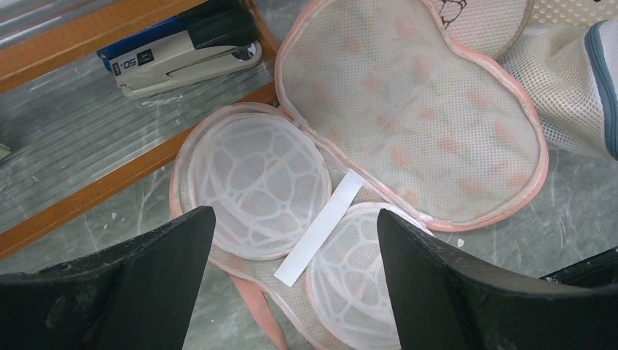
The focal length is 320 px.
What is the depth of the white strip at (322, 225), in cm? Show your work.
True size ≈ 14.2 cm
Edge pixels: (282, 281), (359, 175)
Apparent size = √((359 - 282)² + (281 - 175)²) = 131 px
Depth = focal length · true size / apparent size = 320 · 14.2 / 131 = 34.7 cm
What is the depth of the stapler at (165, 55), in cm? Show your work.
True size ≈ 14.7 cm
Edge pixels: (112, 70), (257, 30)
Apparent size = √((257 - 112)² + (70 - 30)²) = 150 px
Depth = focal length · true size / apparent size = 320 · 14.7 / 150 = 31.4 cm
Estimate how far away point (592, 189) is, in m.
0.428
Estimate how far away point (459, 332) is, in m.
0.070
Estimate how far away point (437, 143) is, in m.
0.353
